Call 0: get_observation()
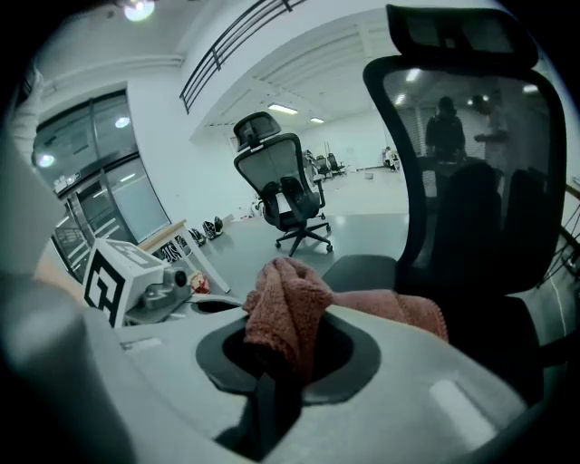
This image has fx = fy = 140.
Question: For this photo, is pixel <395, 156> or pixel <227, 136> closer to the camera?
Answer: Looks like pixel <227, 136>.

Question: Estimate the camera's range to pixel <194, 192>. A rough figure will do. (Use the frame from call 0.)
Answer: Depth: 2.7 meters.

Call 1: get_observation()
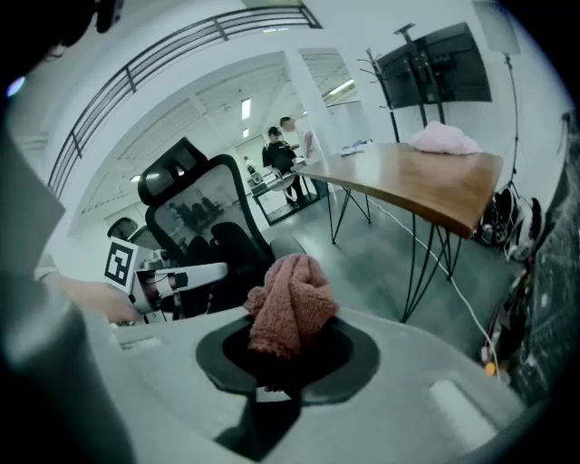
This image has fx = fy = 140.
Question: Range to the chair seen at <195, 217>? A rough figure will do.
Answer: The chair seen at <195, 217> sits about 0.5 meters away.

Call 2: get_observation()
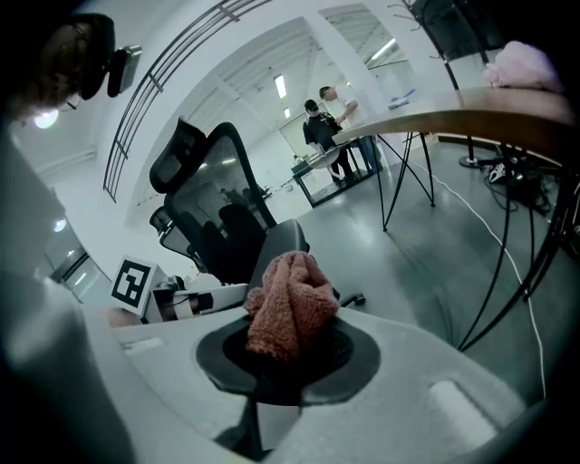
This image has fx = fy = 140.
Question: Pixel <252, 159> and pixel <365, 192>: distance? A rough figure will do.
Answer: ~6.2 meters

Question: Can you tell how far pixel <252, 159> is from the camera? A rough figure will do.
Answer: It's roughly 6.0 meters from the lens.

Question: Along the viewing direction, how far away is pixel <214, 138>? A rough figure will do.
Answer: It's 0.4 meters away.

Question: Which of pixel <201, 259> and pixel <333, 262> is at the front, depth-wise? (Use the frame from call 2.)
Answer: I'd say pixel <201, 259>.

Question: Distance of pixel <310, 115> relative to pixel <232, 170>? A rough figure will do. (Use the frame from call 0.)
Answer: Around 3.4 meters, point to point.

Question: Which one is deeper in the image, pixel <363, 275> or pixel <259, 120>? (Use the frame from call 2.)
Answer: I'd go with pixel <259, 120>.

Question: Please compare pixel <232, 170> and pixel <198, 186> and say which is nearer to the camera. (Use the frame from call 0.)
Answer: Pixel <198, 186> sits closer.

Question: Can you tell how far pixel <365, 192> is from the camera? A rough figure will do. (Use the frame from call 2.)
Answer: About 1.4 meters from the camera.

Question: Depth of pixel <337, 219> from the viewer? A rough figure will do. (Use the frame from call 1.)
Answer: Roughly 1.6 meters.

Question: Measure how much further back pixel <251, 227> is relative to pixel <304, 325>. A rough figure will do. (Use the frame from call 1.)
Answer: 0.5 meters farther.

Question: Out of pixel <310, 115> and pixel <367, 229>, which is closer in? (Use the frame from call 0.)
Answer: I'd say pixel <367, 229>.

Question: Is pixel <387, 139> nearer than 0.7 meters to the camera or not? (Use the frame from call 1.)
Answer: No.

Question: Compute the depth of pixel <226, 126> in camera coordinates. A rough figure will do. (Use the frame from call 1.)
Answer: It's roughly 3.2 meters from the lens.

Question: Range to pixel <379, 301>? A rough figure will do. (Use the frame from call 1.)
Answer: I'd say 0.7 meters.

